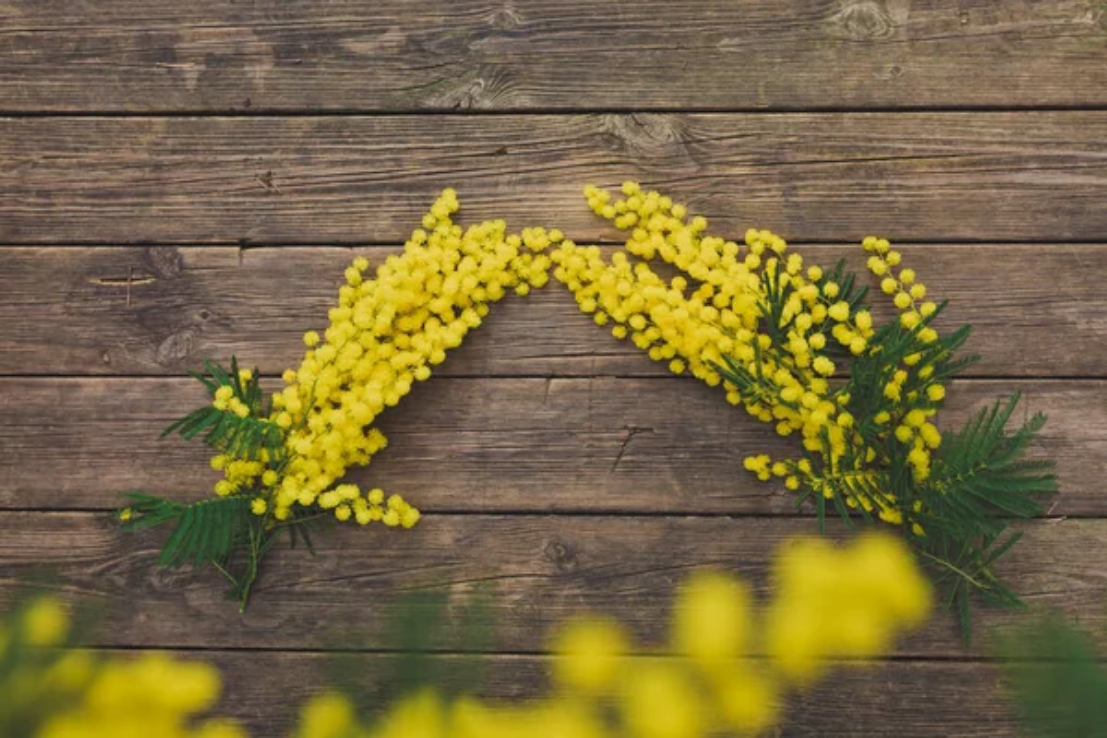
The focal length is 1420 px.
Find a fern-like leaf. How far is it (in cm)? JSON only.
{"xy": [194, 526], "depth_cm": 88.3}
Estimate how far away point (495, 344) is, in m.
0.918
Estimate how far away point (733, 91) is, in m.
0.910
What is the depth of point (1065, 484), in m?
0.900
